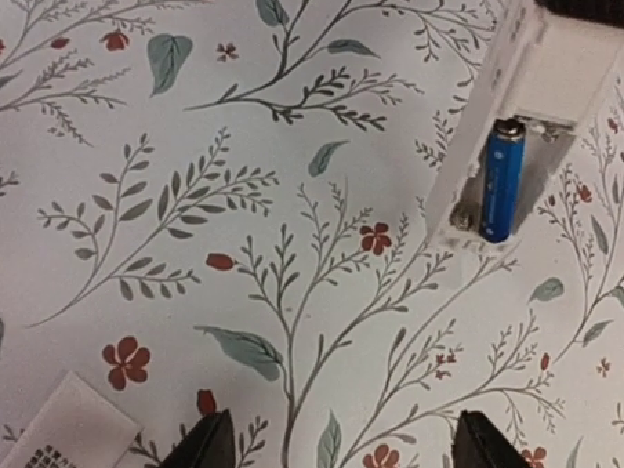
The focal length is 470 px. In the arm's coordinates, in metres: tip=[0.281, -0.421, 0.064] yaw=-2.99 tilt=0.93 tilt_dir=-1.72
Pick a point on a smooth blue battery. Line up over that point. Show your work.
Smooth blue battery: pixel (505, 142)
Where the gripper would land: (276, 424)
Offset right in the image ≈ 0.039 m
Offset up in the image ≈ 0.074 m
Image right, in the arm's axes = (cos(yaw), sin(yaw)) = (cos(-2.99), sin(-2.99)) = (-0.989, -0.151)
Image up, in the arm's axes = (-sin(yaw), cos(yaw)) = (0.151, -0.989)
Move = offset right · image right + offset up · image up = 0.039 · (-0.989, -0.151) + 0.074 · (0.151, -0.989) = (-0.027, -0.079) m
Target = tip + move = (0.281, -0.421) + (-0.027, -0.079) = (0.254, -0.500) m
Length of the move = √((-0.027)² + (-0.079)²) = 0.083 m
Lined up before moving (within 0.02 m)? 0.083 ≥ 0.02, so no
